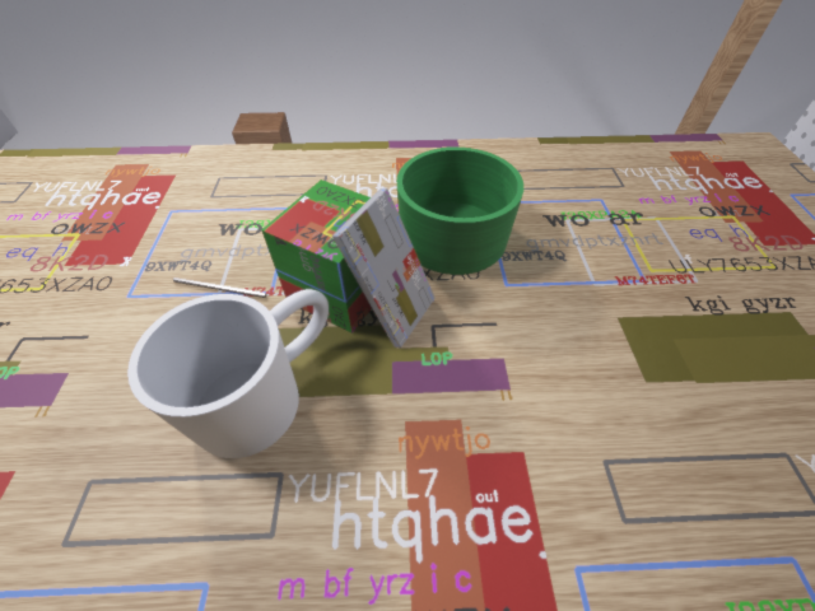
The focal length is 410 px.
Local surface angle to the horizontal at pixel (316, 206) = 0°
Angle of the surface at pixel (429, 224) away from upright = 2°
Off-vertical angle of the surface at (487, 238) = 3°
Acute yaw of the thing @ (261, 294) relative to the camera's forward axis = 77°
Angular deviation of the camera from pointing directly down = 39°
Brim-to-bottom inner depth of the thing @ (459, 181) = 54mm
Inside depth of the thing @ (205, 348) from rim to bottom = 68mm
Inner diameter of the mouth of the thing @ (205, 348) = 68mm
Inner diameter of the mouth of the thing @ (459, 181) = 92mm
